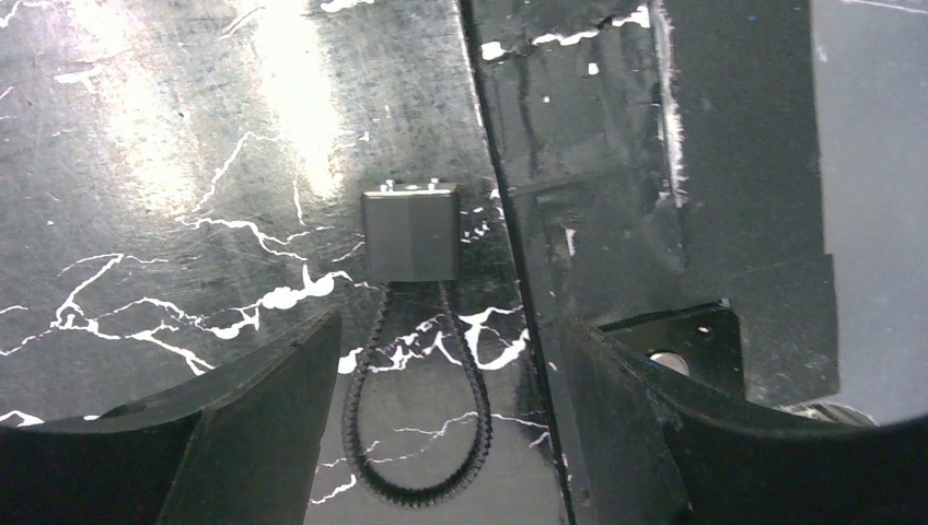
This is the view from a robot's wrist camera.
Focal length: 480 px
<question>Of right or left, which half of the picture contains the part of the raised black plate seen at <613, 164>?
1) right 2) left</question>
<answer>1</answer>
<question>Which half of the photo could be discarded by mistake without losing the part of the raised black plate seen at <613, 164>, left or right?
1) right 2) left</question>
<answer>2</answer>
